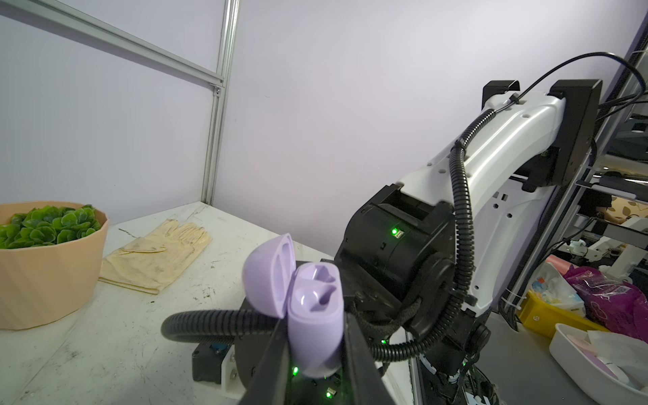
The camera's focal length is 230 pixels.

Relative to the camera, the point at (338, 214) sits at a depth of 29 inches.
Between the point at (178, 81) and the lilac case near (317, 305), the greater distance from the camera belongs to the point at (178, 81).
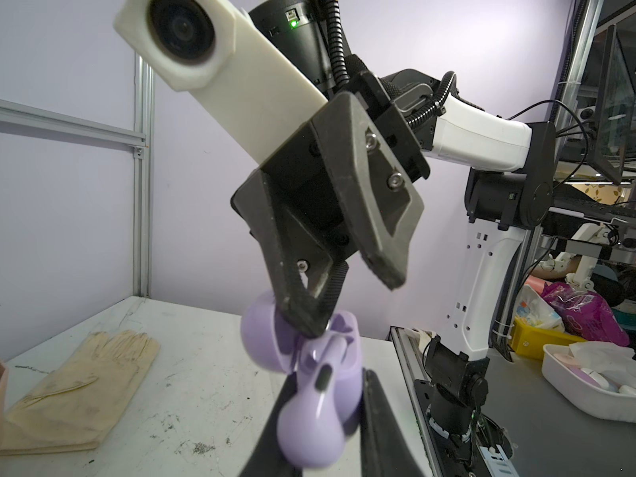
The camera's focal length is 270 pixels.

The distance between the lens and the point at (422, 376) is 23 inches.
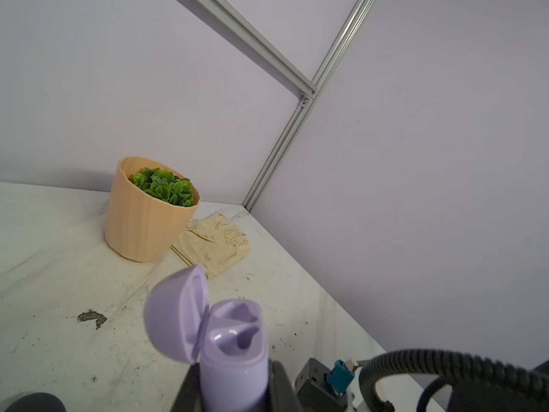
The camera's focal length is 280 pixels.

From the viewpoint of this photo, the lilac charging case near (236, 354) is 3 inches away.
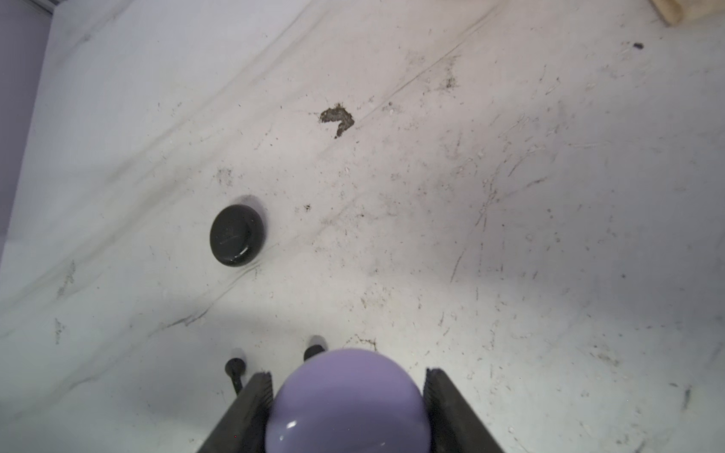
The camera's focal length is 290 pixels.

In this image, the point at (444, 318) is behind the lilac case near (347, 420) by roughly 4 inches.
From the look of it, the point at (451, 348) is 7 inches from the camera.
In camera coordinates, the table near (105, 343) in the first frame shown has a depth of 12 inches.
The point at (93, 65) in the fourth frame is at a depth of 15 inches.
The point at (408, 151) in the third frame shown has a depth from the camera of 30 inches.
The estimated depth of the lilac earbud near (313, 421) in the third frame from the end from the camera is 3 inches.
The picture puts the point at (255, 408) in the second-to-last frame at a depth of 3 inches.
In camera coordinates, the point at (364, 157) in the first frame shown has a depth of 27 inches.
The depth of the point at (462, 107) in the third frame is 28 inches.
